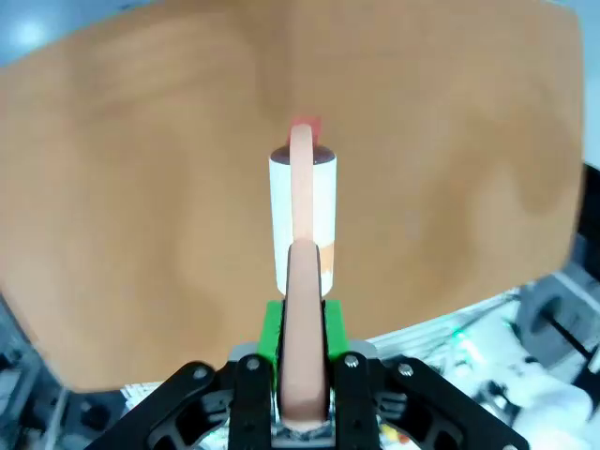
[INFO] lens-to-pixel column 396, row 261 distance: 540 mm.
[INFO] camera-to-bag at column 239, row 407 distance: No bag visible.
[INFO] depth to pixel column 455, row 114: 456 mm.
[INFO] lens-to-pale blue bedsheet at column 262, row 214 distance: Pale blue bedsheet not visible.
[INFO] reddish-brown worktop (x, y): column 142, row 187
